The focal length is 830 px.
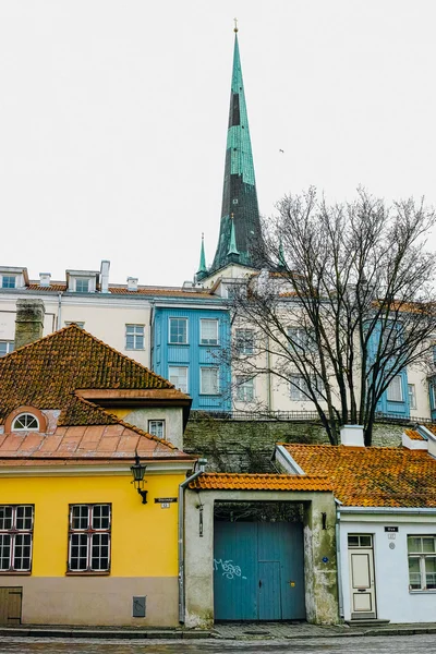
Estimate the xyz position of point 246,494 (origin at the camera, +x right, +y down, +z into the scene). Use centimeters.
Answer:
(68, 393, 1956)

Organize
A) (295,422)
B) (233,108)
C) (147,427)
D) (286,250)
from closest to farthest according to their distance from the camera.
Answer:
(147,427)
(286,250)
(295,422)
(233,108)

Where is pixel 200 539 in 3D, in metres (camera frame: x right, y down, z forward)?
(-0.41, 4.84, 19.03)

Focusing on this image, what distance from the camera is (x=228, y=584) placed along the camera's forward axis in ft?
65.9

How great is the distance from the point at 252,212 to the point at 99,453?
157ft

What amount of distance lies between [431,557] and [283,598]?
3.87 meters

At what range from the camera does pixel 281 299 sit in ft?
147

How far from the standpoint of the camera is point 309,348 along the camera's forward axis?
32.5 metres

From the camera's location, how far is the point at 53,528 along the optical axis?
1892 centimetres

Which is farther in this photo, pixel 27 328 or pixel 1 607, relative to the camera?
pixel 27 328

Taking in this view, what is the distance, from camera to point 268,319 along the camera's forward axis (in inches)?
1242

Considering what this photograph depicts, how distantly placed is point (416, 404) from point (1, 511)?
37834 mm

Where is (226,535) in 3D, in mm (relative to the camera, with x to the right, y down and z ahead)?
(200, 5112, 20406)

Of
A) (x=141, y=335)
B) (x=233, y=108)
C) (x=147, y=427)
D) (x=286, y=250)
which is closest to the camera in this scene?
(x=147, y=427)

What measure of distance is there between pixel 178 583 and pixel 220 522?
2284 millimetres

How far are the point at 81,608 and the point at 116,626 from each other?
867 millimetres

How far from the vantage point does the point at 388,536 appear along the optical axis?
20516 millimetres

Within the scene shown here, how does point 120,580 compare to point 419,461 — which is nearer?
point 120,580

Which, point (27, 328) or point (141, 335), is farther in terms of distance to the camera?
point (141, 335)

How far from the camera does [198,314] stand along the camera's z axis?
156 ft

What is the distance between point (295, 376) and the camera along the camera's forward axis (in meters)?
33.6

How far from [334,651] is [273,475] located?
20.6ft

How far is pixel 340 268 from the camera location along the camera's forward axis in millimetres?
29984
